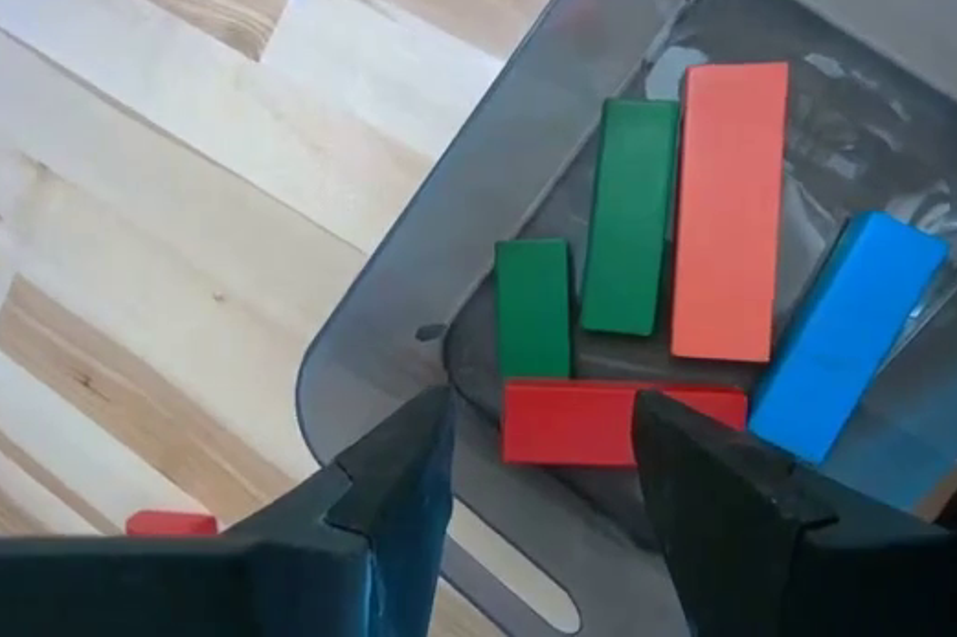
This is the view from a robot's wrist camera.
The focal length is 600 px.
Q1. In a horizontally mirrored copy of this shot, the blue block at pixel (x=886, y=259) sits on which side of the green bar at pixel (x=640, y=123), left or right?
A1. left

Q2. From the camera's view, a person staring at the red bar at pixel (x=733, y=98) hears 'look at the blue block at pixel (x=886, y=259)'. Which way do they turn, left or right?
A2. right

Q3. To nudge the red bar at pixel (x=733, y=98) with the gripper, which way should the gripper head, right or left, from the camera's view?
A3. right

